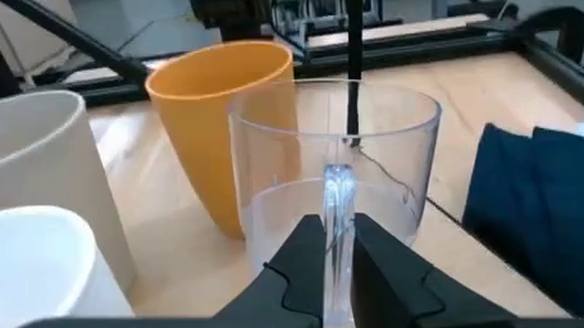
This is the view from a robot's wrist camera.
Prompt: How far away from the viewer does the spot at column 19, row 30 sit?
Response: approx. 3.340 metres

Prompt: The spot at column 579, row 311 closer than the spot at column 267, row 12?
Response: yep

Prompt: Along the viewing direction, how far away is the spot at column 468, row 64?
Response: approx. 0.527 metres

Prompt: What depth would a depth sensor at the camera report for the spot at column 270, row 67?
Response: approx. 0.241 metres

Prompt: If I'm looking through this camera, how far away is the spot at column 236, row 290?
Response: approx. 0.226 metres

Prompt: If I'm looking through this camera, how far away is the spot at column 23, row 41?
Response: approx. 3.370 metres

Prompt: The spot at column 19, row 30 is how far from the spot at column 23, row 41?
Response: approx. 0.091 metres

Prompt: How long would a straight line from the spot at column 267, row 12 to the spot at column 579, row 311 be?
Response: approx. 0.493 metres

